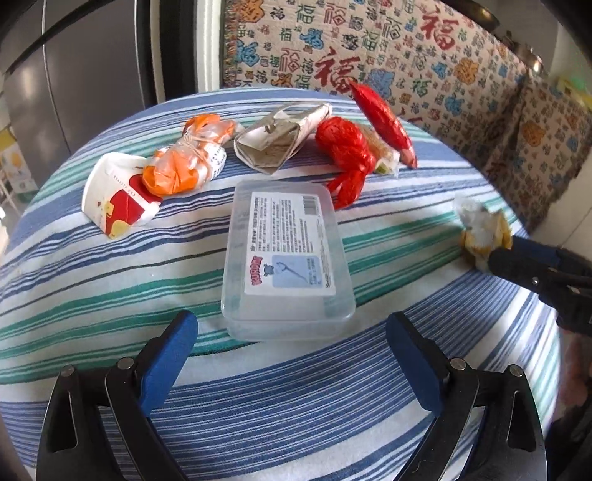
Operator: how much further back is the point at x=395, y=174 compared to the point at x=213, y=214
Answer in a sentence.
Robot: Compared with the point at x=213, y=214, the point at x=395, y=174 is farther from the lens by 5.9 centimetres.
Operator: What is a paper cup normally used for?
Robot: It is normally used for holding drinks.
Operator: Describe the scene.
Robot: A clear plastic box with a printed label sits on a striped tablecloth, with a paper cup and several crumpled wrappers around it. Black gripper jaws with blue pads reach in from the bottom, and another gripper at the right is near a crumpled wrapper. A patterned cloth with red characters is in the background.
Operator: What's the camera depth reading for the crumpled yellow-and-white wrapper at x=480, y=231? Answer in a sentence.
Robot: The crumpled yellow-and-white wrapper at x=480, y=231 appears at a camera distance of 13.8 centimetres.
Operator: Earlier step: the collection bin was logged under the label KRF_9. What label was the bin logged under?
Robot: KRF_9
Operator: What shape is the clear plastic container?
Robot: It is a rectangle with rounded corners.
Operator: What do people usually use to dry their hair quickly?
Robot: A hair dryer
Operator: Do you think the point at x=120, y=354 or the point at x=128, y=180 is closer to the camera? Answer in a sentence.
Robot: Of the point at x=120, y=354 and the point at x=128, y=180, the camera is closer to the point at x=120, y=354.
